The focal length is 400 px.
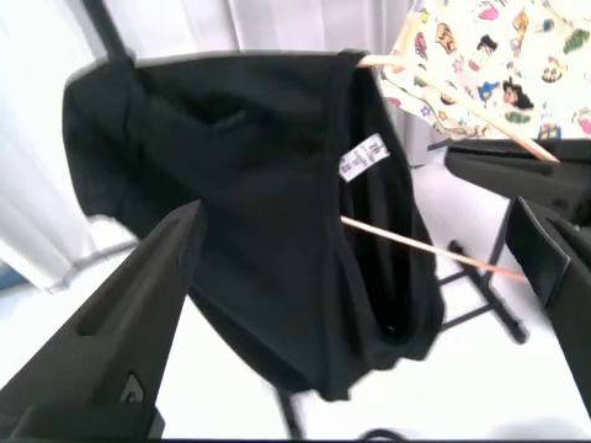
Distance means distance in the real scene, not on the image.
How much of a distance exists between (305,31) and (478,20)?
2.457 feet

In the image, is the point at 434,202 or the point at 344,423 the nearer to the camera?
the point at 344,423

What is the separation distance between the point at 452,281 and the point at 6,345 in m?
1.55

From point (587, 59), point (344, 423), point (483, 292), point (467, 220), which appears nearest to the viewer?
point (587, 59)

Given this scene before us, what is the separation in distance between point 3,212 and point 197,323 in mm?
706

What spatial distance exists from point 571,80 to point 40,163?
1.44 m

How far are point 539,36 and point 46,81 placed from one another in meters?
1.22

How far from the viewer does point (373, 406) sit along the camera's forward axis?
1.12 metres

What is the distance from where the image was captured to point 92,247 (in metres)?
1.59

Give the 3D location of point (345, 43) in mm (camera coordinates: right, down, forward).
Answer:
(172, -603, 1348)

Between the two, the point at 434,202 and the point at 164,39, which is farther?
the point at 434,202

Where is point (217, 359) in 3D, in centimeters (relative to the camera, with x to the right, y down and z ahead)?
(-24.5, 44.1, 128.8)

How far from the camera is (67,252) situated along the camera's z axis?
155.4 centimetres

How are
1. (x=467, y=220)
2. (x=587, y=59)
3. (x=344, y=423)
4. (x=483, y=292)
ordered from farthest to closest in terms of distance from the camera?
(x=467, y=220)
(x=483, y=292)
(x=344, y=423)
(x=587, y=59)

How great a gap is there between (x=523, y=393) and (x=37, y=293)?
170.1 centimetres

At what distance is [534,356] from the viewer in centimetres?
112.4

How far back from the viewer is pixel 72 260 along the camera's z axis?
1573mm

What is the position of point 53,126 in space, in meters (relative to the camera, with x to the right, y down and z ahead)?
(-0.727, -0.288, 1.258)

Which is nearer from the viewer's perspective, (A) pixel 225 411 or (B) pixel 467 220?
(A) pixel 225 411

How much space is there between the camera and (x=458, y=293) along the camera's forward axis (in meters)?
1.31

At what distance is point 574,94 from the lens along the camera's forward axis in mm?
632

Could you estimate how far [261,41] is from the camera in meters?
1.26

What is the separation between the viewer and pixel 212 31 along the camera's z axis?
3.940 ft
